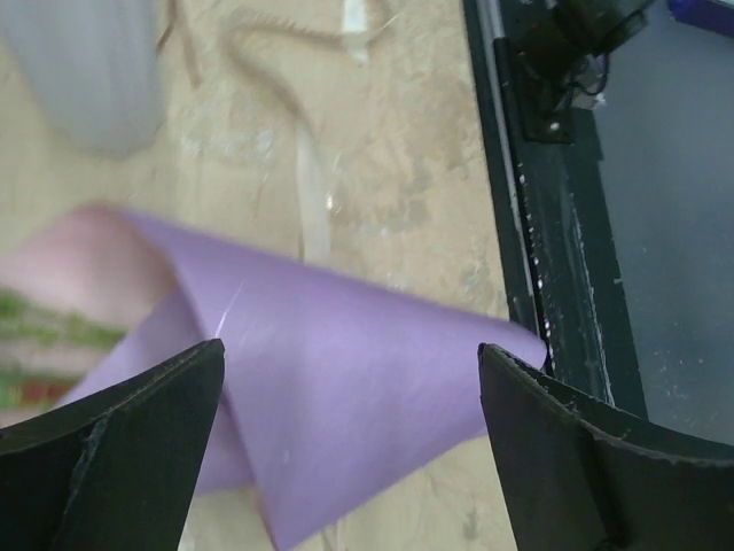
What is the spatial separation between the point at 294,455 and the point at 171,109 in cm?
28.4

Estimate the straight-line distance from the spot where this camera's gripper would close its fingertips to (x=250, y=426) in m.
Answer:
0.097

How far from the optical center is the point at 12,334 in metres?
0.281

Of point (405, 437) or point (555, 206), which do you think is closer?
point (405, 437)

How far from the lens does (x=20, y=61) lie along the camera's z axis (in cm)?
25.0

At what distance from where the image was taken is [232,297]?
220 millimetres

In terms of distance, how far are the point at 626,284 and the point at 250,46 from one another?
45.2 cm

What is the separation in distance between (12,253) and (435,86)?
39.3cm

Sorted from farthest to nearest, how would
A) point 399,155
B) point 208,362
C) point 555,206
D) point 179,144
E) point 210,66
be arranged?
point 555,206, point 399,155, point 210,66, point 179,144, point 208,362

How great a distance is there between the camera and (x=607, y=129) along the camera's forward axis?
0.539 metres

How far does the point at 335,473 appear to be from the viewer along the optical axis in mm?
252

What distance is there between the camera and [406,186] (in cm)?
42.0

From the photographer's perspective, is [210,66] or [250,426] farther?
[210,66]

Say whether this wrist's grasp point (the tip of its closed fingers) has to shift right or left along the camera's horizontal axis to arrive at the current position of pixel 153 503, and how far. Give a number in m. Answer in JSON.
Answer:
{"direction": "left", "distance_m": 0.041}

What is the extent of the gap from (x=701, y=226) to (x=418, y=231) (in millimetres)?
403

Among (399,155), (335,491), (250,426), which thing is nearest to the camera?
(250,426)

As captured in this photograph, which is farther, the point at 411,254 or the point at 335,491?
the point at 411,254

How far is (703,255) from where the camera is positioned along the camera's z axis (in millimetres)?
549

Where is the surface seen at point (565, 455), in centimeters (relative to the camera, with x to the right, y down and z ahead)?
(3.6, 3.3, 8.3)

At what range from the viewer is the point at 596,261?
1.574 feet

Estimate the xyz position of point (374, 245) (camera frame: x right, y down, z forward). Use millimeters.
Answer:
(0, -30, 393)

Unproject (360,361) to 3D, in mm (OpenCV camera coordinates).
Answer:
(-8, 45, 248)

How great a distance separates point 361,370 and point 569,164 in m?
0.383

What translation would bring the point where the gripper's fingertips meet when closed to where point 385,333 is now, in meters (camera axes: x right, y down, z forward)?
(0.015, 0.007, 0.113)

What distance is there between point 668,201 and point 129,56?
0.586 m

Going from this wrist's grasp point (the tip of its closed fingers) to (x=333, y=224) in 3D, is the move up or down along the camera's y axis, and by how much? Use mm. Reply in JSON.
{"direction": "up", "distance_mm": 71}

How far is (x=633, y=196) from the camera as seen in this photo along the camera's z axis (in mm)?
527
